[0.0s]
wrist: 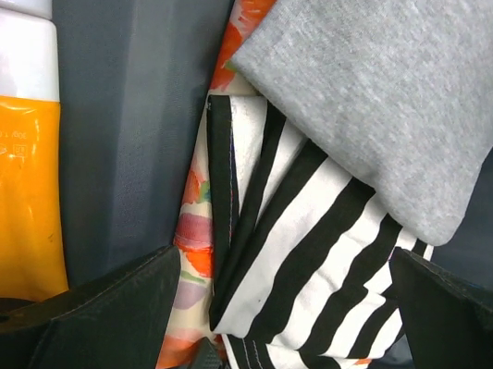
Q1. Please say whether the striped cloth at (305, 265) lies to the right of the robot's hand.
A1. yes

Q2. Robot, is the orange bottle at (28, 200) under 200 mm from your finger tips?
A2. yes

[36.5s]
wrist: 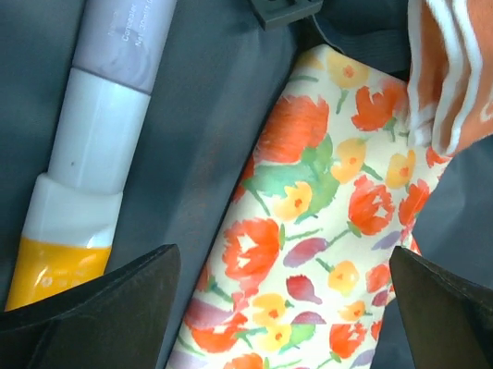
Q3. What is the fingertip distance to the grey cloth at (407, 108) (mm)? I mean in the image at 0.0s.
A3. 91

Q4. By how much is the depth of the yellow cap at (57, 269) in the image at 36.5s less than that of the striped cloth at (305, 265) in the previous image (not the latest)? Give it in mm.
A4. 41

